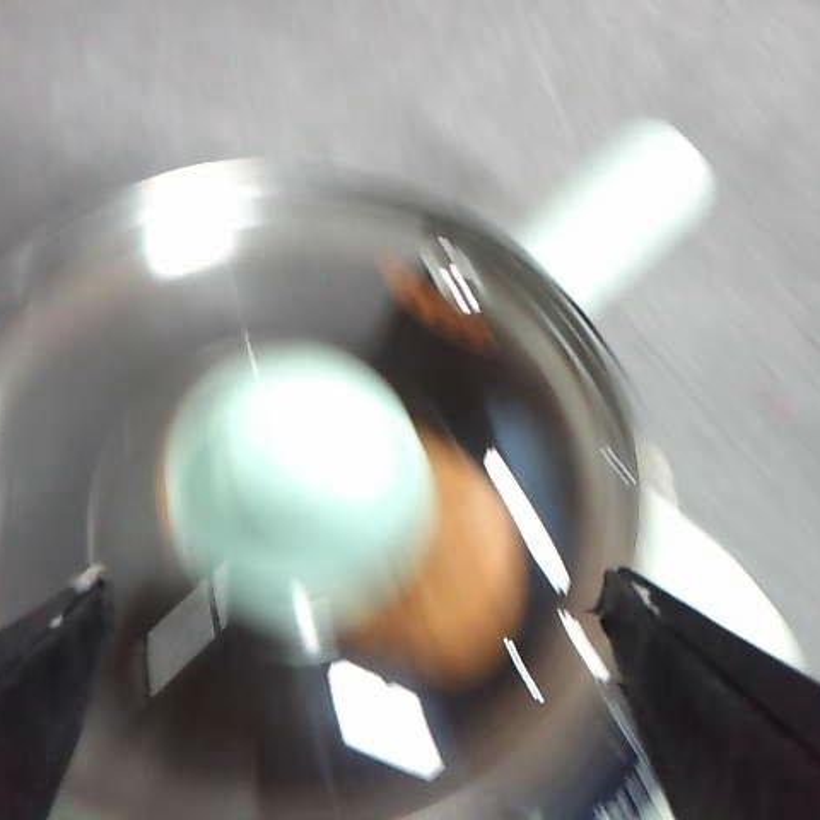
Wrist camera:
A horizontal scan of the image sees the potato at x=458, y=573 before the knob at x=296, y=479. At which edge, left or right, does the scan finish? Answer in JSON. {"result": "left"}
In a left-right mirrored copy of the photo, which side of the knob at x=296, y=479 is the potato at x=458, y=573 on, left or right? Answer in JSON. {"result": "left"}
